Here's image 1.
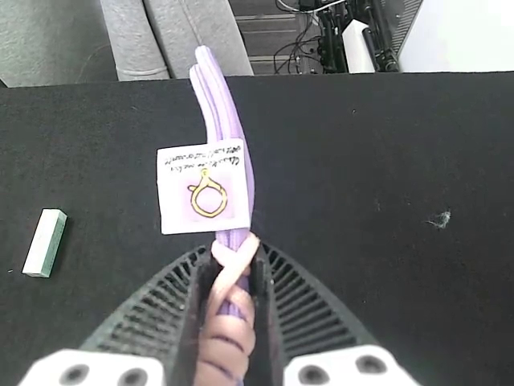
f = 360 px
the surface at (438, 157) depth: 0.36m.
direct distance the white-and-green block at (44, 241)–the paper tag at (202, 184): 0.27m.
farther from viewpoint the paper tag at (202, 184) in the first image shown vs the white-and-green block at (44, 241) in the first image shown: The white-and-green block.
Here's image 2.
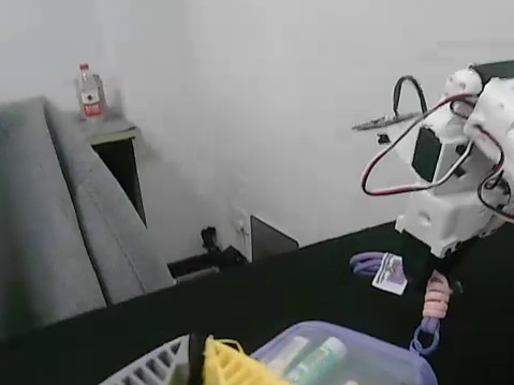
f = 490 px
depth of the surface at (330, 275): 0.52m.
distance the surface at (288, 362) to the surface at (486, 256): 0.27m.
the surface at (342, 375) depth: 0.40m.
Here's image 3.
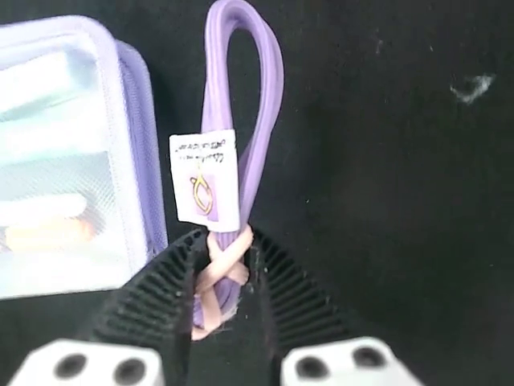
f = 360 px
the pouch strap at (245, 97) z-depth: 0.22m.
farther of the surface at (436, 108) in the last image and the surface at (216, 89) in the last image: The surface at (436, 108) in the last image.
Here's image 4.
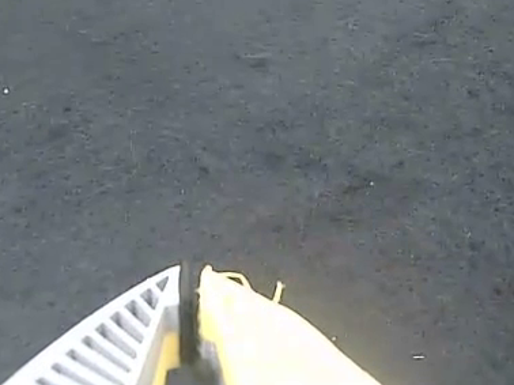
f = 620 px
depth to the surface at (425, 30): 0.24m.
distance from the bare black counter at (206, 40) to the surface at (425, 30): 0.09m.
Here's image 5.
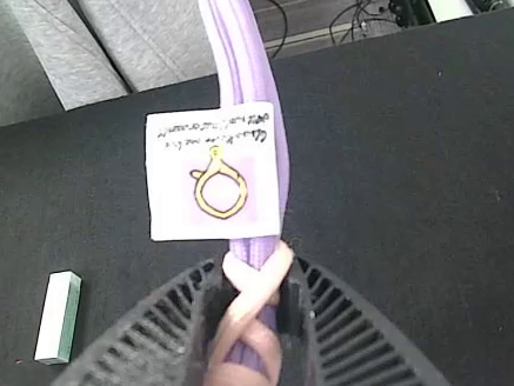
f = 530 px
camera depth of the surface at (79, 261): 0.41m.
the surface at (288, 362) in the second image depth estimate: 0.41m.
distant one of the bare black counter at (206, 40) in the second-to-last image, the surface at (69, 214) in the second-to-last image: The bare black counter at (206, 40) in the second-to-last image.
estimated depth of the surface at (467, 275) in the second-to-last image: 0.20m.
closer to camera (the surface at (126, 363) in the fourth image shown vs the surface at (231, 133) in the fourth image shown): The surface at (126, 363) in the fourth image shown.
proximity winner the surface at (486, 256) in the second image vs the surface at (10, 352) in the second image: The surface at (10, 352) in the second image.
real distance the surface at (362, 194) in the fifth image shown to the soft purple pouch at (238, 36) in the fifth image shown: 0.25m.
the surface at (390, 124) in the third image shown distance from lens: 0.23m.
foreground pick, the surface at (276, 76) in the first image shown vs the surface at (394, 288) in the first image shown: The surface at (394, 288) in the first image shown.
